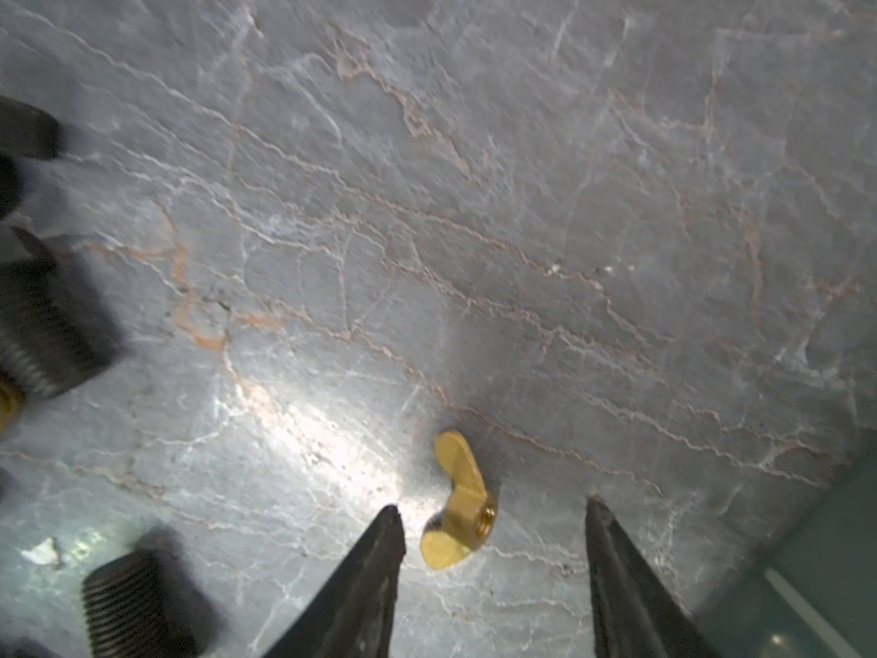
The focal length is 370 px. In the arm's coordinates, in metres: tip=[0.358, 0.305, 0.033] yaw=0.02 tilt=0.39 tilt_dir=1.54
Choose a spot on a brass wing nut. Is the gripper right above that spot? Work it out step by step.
Brass wing nut: at (459, 500)
Going straight down, the gripper lands at: (498, 490)
Error right in the image ~ -0.012 m
Error up in the image ~ 0.001 m
Image right, in the arm's axes = (cos(yaw), sin(yaw)) = (cos(0.02), sin(0.02)) = (1.000, 0.020)
Image up, in the arm's axes = (-sin(yaw), cos(yaw)) = (-0.020, 1.000)
Move = error right * image right + error up * image up = -0.012 * (1.000, 0.020) + 0.001 * (-0.020, 1.000) = (-0.012, 0.001) m
New position = tip + move = (0.358, 0.305) + (-0.012, 0.001) = (0.346, 0.306) m
Distance to move = sqrt((-0.012)**2 + 0.001**2) = 0.012 m
Lined up (within 0.02 m)? 0.012 < 0.02, so yes
